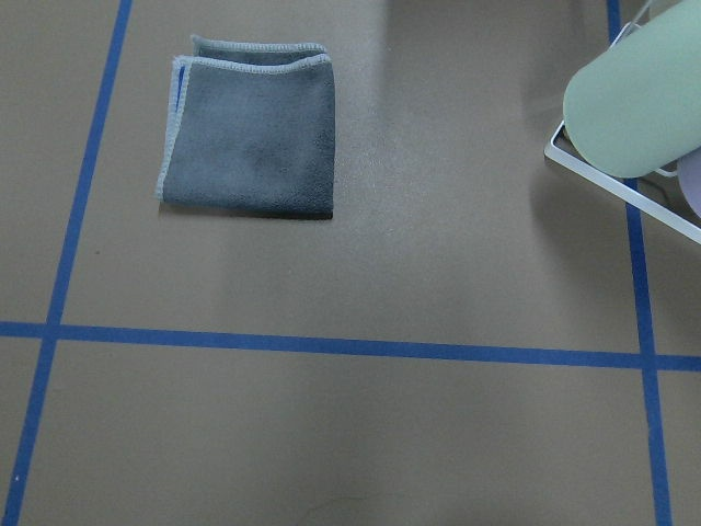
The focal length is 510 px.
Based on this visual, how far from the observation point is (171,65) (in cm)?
39.7

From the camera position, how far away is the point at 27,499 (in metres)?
0.313

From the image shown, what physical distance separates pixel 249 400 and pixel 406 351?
4.25 inches

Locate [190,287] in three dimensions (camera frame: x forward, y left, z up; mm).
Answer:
(349, 111, -18)

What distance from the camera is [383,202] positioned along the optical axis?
365mm

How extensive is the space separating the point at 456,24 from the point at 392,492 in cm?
35.0

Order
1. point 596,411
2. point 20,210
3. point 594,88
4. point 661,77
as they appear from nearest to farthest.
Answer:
1. point 661,77
2. point 594,88
3. point 596,411
4. point 20,210

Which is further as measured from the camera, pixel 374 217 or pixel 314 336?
pixel 374 217

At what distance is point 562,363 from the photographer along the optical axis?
334 millimetres

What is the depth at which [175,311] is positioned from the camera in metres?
0.344

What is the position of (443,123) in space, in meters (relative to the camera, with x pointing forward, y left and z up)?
(0.382, -0.069, 0.104)

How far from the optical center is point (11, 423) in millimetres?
325

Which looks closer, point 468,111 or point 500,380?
point 500,380

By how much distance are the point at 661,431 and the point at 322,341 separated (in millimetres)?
225

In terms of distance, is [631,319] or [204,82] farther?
[204,82]

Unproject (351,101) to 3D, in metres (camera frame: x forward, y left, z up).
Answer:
(0.387, 0.001, 0.122)

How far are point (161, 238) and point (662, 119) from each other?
1.041ft

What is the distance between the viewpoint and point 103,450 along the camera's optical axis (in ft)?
1.052

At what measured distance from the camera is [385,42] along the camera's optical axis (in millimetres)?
401

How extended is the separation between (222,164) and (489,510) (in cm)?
28.8

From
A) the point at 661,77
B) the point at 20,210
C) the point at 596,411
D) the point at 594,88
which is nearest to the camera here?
the point at 661,77

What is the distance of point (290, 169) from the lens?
36.2cm

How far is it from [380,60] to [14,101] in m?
0.284
